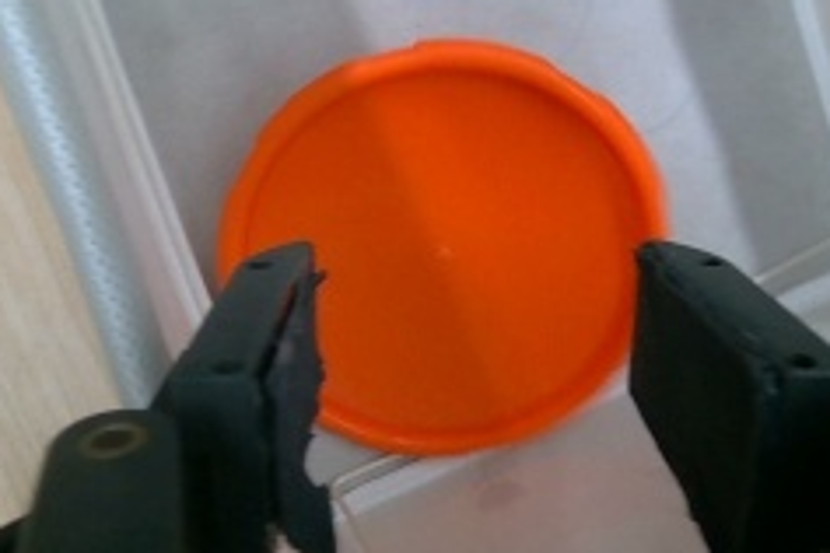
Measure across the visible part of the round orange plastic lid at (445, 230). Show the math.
Physical span ≈ 13.1 cm
Endpoints: (334, 71), (569, 407)
Span in the image = √((569 - 334)² + (407 - 71)²) = 410 px
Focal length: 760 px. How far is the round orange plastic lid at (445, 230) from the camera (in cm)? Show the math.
Depth = focal length · physical span / span in the image = 760 · 13.1 / 410 = 24.3 cm
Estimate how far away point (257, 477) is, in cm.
7.4
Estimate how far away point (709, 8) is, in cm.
31.0
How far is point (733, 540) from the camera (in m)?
0.08
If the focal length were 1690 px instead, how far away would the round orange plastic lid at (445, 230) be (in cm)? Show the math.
Depth = focal length · physical span / span in the image = 1690 · 13.1 / 410 = 54.0 cm
